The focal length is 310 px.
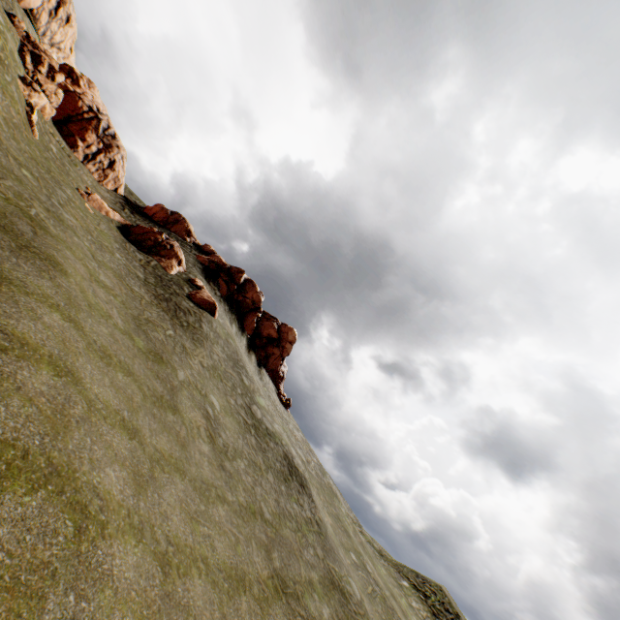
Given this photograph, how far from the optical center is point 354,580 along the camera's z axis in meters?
20.3

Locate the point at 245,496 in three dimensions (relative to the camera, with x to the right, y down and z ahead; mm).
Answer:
(-3268, 9461, 15727)

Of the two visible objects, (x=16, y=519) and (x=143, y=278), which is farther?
(x=143, y=278)

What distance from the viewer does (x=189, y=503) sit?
1085 cm

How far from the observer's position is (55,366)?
7.92m

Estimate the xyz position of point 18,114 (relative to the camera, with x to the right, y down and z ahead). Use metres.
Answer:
(-19.00, -12.74, 20.23)

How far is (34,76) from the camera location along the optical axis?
80.6 feet

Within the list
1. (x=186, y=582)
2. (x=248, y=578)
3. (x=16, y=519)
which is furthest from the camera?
(x=248, y=578)

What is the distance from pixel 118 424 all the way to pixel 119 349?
4.43 metres

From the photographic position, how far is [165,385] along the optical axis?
586 inches

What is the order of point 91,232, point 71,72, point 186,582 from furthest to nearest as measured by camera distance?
1. point 71,72
2. point 91,232
3. point 186,582

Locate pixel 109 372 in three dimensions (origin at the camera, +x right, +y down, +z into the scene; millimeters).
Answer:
(-7033, 2197, 10898)

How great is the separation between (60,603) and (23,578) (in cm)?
73

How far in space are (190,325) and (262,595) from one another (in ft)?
54.6

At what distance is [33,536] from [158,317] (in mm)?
16163

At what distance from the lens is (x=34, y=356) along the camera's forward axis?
7.44 m

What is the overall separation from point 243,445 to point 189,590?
37.6 ft

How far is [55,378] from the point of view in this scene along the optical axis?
762 cm

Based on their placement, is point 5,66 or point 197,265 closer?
point 5,66

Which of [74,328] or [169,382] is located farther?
[169,382]

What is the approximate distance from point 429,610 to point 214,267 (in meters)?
47.8

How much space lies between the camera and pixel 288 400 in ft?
149

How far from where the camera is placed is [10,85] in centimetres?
2031
